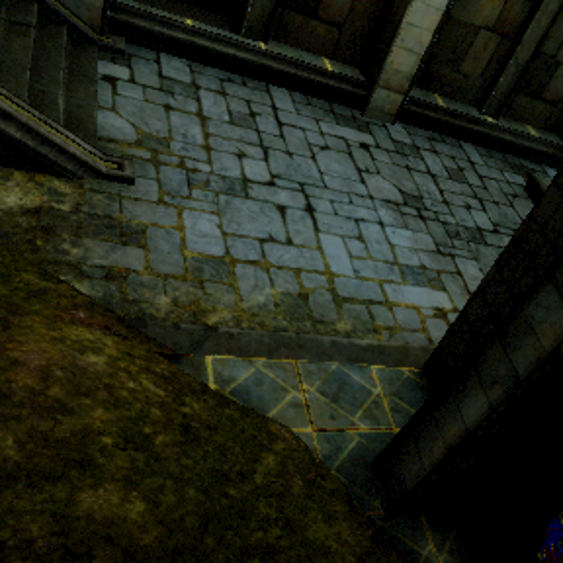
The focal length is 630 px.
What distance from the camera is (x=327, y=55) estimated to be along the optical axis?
14.4m

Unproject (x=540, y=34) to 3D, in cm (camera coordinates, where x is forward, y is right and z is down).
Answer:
(1435, 599, -560)

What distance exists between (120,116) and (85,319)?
4.92m

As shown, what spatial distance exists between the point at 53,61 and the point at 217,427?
7.23 meters

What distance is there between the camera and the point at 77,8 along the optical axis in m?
12.3

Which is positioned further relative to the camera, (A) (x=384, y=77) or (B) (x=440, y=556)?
(A) (x=384, y=77)

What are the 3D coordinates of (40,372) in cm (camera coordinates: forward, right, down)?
(583, -203, 84)

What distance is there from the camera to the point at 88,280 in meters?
8.06

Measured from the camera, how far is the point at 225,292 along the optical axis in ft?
28.3

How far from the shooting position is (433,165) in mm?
13785

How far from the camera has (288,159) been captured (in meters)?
11.8

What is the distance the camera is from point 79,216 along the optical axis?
8878 mm

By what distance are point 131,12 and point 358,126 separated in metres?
4.66

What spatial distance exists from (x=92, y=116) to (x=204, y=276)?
3.54 meters

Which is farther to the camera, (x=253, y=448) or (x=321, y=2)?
(x=321, y=2)

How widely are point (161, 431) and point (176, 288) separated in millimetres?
2848

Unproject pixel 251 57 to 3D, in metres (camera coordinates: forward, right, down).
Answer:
(13.44, -0.45, -4.32)

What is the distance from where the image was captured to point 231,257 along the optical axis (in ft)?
30.3

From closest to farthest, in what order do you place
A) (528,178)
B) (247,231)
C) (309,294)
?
(309,294) < (247,231) < (528,178)

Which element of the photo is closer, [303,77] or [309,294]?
[309,294]

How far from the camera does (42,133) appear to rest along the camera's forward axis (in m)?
9.05

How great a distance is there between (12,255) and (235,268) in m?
2.66

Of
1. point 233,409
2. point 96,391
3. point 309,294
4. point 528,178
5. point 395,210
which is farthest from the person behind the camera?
point 528,178
